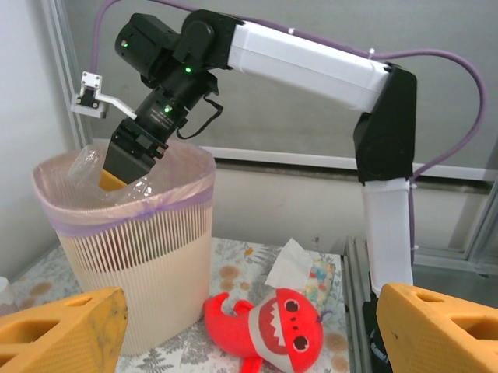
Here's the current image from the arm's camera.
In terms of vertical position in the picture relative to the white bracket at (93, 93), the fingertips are further down.
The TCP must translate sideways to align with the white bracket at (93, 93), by 19 centimetres to the left.
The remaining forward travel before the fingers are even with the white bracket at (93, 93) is 32 centimetres.
